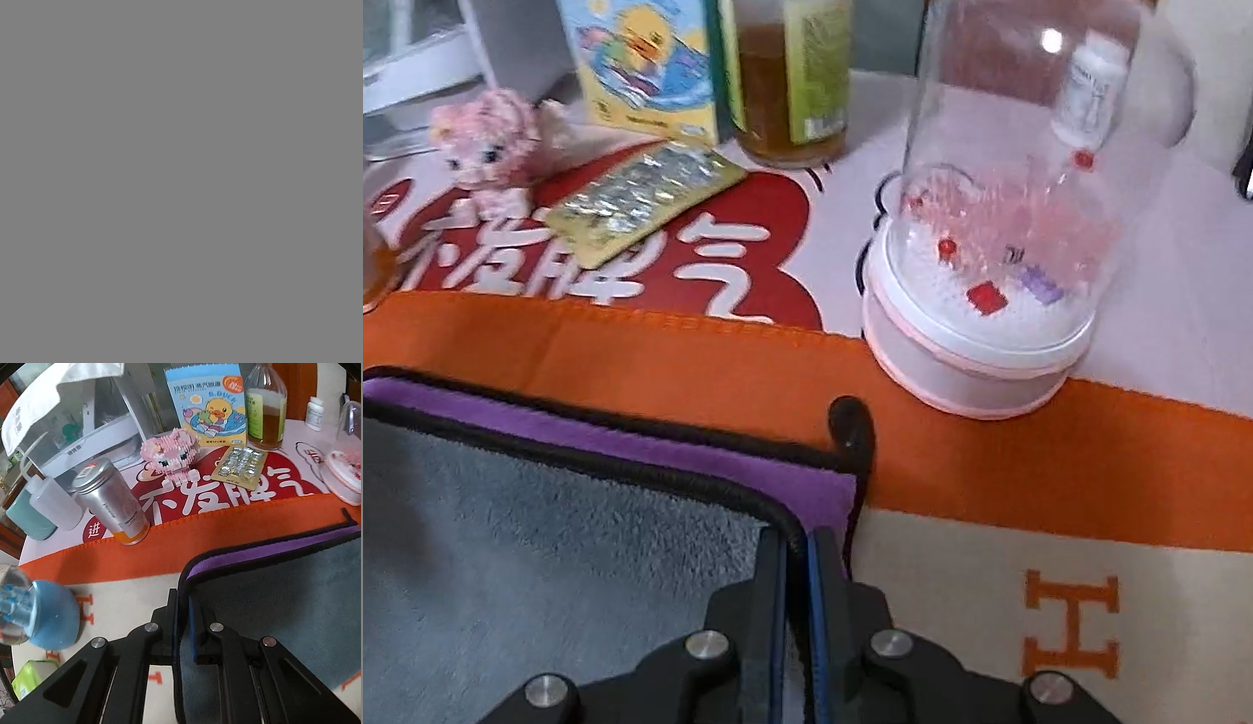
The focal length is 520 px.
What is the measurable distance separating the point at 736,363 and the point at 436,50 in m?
0.343

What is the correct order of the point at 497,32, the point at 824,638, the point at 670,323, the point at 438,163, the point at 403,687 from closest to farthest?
the point at 824,638 → the point at 403,687 → the point at 670,323 → the point at 497,32 → the point at 438,163

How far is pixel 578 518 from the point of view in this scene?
152 millimetres

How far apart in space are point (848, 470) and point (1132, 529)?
13.3 centimetres

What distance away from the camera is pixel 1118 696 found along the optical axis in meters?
0.149

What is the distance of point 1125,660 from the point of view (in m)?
0.157

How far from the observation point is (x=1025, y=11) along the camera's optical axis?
4.29 inches

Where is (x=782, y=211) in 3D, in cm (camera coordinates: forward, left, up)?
(29.3, 1.4, 8.8)

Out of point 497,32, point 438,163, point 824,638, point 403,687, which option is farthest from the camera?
point 438,163

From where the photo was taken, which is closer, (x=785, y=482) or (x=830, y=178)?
(x=785, y=482)

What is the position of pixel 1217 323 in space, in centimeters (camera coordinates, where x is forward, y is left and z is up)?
(25.9, -26.5, 3.2)

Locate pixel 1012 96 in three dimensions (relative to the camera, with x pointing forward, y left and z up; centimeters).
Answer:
(12.8, -5.9, 7.8)

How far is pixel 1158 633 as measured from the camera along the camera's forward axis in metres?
0.162

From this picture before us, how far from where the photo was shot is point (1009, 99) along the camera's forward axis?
0.130 meters

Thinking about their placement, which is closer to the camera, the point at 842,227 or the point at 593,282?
the point at 593,282

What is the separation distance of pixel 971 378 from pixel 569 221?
24.4 centimetres

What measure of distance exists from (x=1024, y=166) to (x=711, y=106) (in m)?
0.229

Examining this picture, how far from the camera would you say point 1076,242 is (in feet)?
0.544

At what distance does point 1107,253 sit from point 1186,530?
13.6 cm

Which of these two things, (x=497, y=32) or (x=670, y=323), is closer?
(x=670, y=323)

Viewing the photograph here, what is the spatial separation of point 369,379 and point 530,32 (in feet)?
0.976

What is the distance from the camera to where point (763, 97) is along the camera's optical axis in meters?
0.271

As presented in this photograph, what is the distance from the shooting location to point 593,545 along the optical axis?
0.489 feet
